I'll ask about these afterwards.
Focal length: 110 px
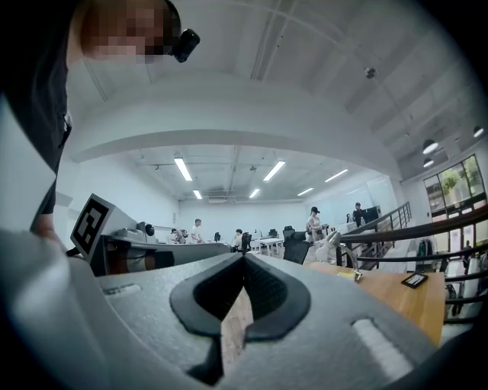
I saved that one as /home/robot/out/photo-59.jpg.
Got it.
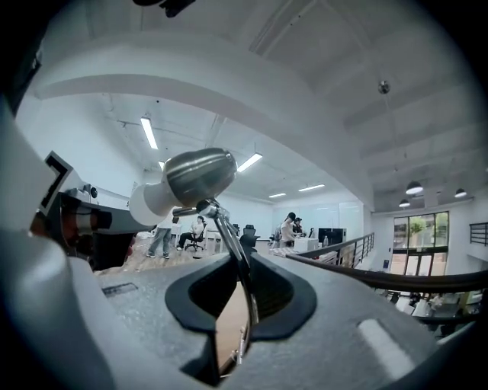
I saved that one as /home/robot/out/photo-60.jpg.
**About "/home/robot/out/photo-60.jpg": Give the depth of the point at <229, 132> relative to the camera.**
2.95 meters

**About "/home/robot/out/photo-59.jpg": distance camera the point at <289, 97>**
1.49 meters

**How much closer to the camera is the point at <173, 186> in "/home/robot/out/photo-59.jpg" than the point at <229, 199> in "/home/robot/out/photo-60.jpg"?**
1.00 meters

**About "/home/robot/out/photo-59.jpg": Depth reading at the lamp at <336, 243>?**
0.35 meters

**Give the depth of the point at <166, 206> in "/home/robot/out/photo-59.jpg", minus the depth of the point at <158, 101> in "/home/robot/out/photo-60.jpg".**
2.83 meters

